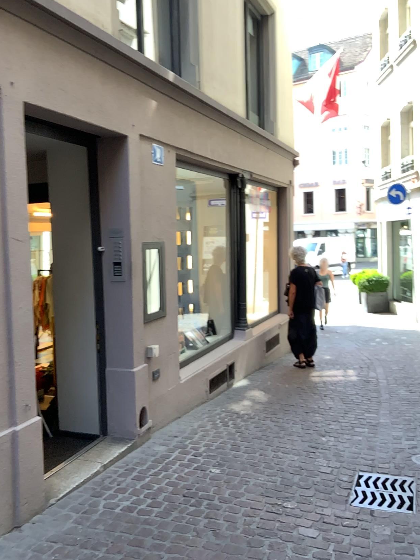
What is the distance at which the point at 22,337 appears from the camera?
9.79ft

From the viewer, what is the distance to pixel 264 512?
123 inches

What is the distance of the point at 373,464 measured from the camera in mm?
3901

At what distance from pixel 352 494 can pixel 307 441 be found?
941 mm

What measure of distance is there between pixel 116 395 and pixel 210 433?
83 cm

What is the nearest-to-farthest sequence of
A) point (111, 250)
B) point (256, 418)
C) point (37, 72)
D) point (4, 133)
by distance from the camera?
point (4, 133) < point (37, 72) < point (111, 250) < point (256, 418)

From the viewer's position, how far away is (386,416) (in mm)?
4946

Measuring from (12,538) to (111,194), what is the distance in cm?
236

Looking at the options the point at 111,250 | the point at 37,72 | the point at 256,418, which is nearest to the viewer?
the point at 37,72

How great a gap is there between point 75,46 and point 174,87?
1.46 m

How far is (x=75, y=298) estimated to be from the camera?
442 centimetres

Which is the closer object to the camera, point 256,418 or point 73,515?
point 73,515

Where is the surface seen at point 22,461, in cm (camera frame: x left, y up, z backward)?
(101, -97, -297)

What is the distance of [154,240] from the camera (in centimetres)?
456

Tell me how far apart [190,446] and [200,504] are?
3.07ft

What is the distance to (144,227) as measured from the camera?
436 centimetres

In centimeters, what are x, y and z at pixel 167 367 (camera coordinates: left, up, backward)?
(37, -75, -472)

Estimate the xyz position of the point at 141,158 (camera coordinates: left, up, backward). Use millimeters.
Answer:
(540, 957, -4291)

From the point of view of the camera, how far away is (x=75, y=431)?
450cm

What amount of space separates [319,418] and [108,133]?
3015 millimetres

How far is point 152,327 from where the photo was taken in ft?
14.8

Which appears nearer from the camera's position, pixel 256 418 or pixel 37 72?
pixel 37 72
